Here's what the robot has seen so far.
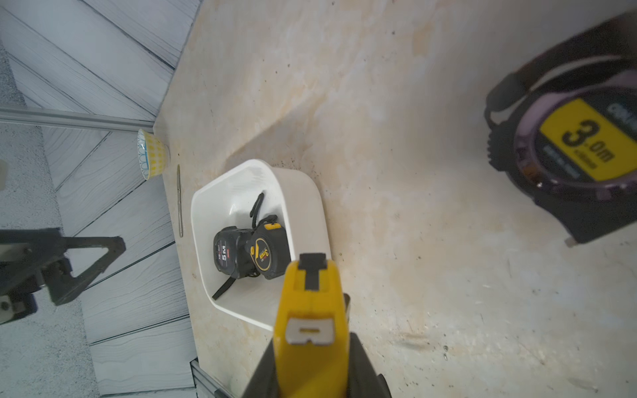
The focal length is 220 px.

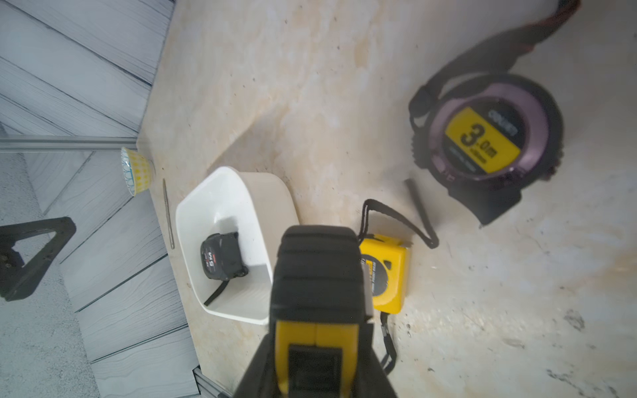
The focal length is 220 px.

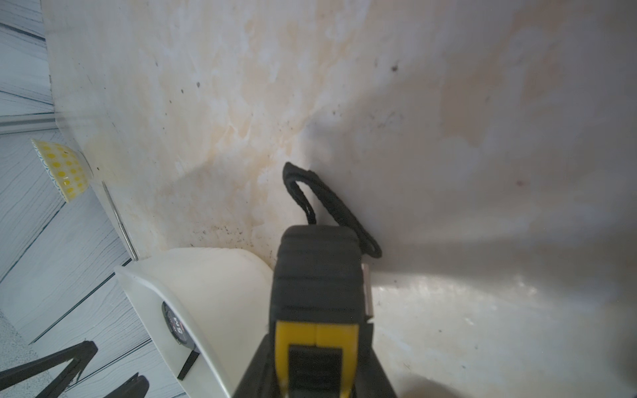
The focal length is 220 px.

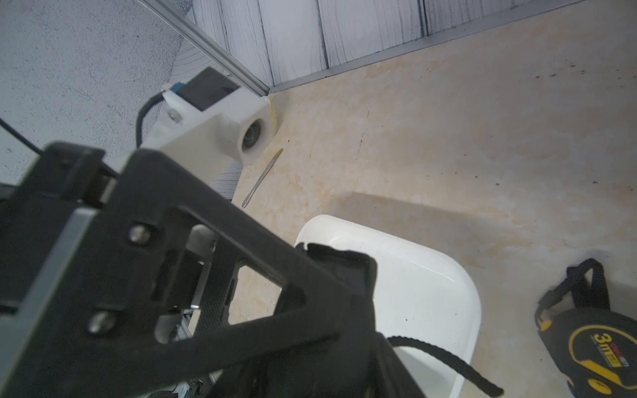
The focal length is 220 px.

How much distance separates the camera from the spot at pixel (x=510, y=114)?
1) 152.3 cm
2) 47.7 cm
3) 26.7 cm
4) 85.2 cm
3
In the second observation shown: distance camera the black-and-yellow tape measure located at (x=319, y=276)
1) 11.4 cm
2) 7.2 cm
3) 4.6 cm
2
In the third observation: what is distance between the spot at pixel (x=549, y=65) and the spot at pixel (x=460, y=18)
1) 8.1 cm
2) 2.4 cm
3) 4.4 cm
2
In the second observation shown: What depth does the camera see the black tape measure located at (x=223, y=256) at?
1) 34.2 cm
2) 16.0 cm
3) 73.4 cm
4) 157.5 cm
1
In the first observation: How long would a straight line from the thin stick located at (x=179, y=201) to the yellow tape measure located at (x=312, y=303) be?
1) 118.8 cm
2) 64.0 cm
2
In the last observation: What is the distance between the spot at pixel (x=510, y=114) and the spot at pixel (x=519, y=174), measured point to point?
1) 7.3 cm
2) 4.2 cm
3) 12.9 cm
1
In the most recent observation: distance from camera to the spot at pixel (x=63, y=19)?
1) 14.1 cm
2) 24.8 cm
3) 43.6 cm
3
